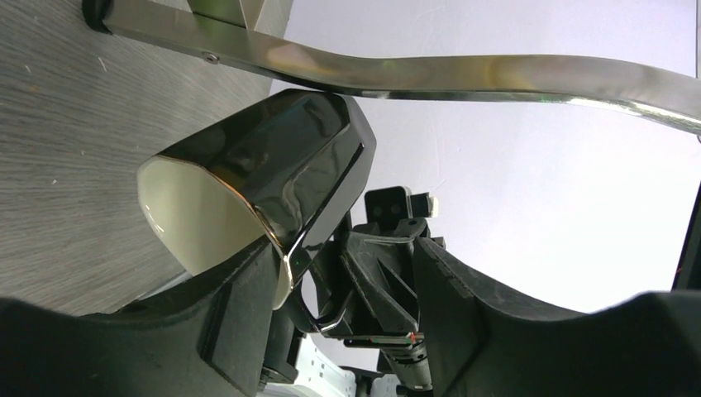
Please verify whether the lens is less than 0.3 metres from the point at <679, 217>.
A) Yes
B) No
B
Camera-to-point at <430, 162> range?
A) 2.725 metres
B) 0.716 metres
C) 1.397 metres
B
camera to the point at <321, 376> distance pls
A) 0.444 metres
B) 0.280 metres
A
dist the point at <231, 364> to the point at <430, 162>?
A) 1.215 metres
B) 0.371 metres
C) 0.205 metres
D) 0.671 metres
D
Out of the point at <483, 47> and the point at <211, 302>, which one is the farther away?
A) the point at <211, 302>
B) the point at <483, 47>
B
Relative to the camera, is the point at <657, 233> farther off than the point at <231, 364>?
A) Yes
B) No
A
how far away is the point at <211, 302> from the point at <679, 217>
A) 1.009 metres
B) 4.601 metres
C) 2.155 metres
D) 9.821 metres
A
